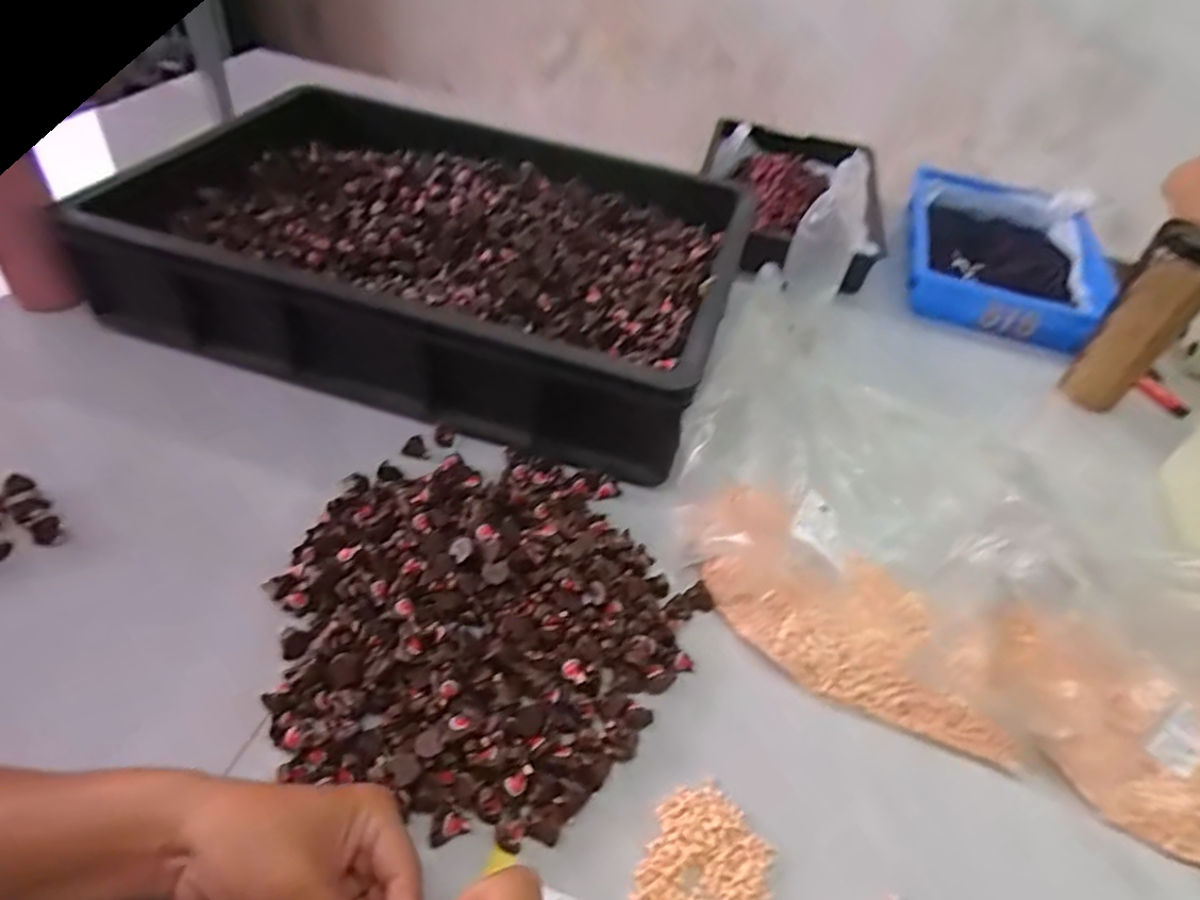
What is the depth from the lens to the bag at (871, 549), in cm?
59.5
